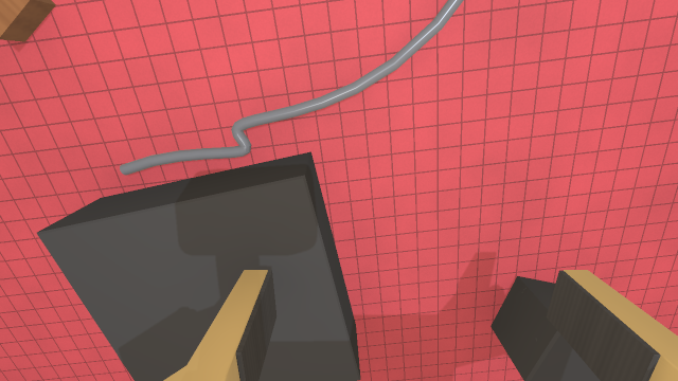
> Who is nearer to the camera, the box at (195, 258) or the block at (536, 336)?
the box
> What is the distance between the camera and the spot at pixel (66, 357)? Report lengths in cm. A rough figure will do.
19 cm
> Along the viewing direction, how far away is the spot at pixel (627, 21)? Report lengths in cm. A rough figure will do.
13 cm
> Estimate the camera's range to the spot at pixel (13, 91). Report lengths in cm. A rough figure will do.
13 cm
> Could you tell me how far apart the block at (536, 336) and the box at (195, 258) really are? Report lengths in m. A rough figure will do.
0.16 m
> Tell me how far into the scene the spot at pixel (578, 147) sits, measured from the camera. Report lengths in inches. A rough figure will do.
6 in
